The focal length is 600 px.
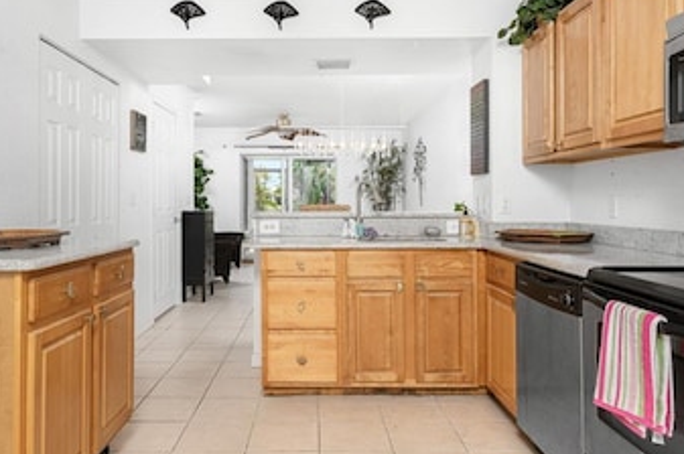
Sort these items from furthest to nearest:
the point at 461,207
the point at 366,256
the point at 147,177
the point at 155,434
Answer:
the point at 147,177 → the point at 461,207 → the point at 366,256 → the point at 155,434

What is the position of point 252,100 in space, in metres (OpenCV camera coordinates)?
(-1.18, -1.64, 7.60)

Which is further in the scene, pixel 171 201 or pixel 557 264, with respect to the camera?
pixel 171 201

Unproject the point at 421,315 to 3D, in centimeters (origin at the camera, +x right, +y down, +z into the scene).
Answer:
(43, 50, 348)

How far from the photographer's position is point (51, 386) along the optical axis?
1817mm

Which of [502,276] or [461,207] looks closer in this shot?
[502,276]

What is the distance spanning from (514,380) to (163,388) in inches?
77.3

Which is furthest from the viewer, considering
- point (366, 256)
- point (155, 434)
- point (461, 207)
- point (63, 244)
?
point (461, 207)

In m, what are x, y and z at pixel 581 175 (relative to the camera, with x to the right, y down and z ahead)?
(1.39, -0.31, 3.75)

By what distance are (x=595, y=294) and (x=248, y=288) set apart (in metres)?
5.95

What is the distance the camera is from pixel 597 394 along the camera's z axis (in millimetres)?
1935

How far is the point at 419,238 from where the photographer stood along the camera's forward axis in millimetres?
4046

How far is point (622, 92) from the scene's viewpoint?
105 inches

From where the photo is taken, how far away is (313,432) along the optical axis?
9.60 feet

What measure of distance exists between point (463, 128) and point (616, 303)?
412 cm

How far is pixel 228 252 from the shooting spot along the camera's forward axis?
8157mm

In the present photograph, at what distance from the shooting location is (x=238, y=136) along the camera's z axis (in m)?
10.3

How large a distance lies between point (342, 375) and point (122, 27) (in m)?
2.55

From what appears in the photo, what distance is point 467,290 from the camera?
3508mm

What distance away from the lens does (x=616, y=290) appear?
77.8 inches

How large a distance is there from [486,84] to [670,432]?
2.71 metres

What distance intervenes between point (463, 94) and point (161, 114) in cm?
300
